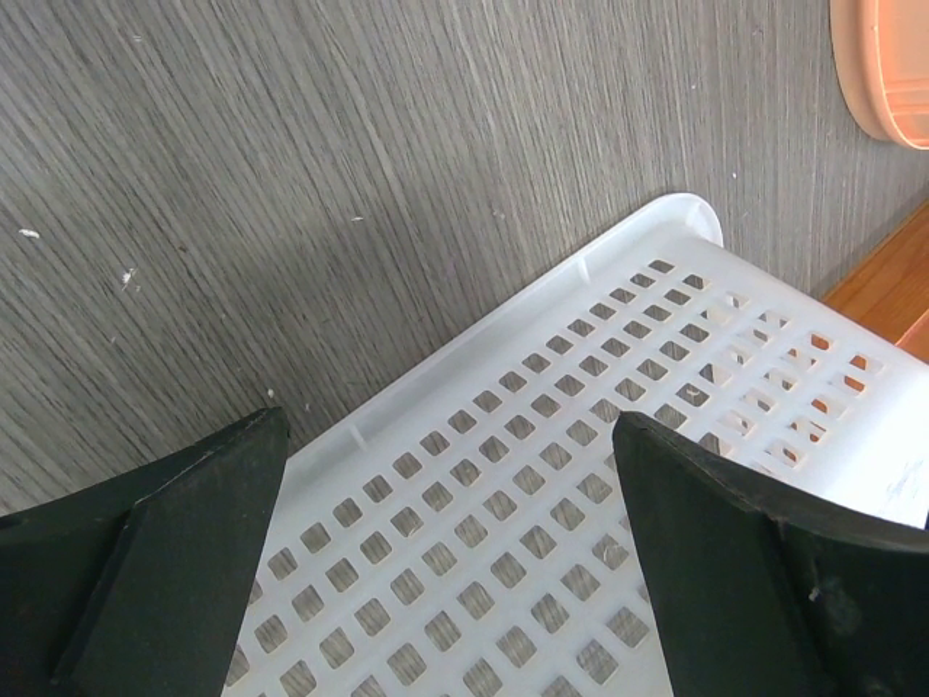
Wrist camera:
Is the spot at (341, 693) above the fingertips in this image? no
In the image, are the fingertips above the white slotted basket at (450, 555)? yes
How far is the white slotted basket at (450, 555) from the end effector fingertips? 1.3 inches
